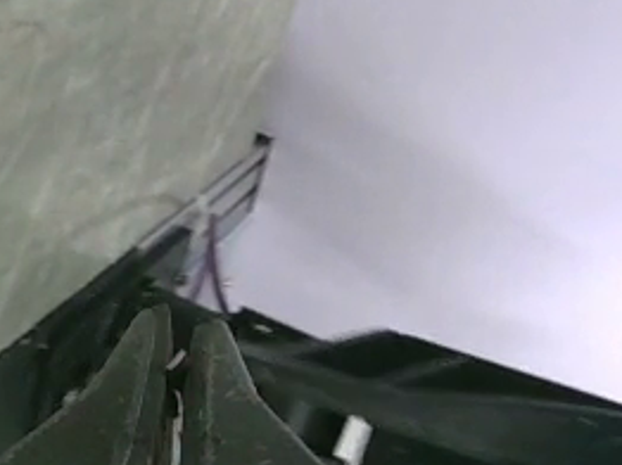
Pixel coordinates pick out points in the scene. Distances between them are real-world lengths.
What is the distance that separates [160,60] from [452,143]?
0.352 metres

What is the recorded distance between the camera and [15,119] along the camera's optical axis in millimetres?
350

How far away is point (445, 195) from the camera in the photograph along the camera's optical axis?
31.14 inches

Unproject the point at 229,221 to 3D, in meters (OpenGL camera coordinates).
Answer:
(-0.069, 0.009, -0.771)

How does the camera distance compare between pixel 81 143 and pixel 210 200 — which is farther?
pixel 210 200

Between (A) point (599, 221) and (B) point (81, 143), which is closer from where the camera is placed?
(B) point (81, 143)

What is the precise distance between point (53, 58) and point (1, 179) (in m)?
0.052

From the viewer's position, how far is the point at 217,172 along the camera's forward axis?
2.275ft

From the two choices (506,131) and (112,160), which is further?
(506,131)

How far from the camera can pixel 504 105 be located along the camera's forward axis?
752mm

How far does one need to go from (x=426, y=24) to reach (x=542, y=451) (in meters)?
0.572

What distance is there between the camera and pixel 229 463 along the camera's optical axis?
85 mm

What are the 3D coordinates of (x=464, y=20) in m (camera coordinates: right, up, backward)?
(0.118, 0.166, -0.737)

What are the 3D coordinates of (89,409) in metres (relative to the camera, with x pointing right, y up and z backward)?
(-0.024, -0.019, -0.098)

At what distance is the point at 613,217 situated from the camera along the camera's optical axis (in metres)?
0.760

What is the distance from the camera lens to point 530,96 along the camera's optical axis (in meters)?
0.744

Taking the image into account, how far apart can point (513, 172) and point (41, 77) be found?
19.31 inches

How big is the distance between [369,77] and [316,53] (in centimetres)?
4.8

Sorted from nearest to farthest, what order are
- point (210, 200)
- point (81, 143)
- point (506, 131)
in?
point (81, 143) → point (210, 200) → point (506, 131)

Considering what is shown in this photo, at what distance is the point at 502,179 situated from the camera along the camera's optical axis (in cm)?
77.3

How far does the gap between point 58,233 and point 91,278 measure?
0.076 metres

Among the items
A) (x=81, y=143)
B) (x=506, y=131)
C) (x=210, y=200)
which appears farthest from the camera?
(x=506, y=131)

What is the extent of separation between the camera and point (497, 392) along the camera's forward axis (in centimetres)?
24.4
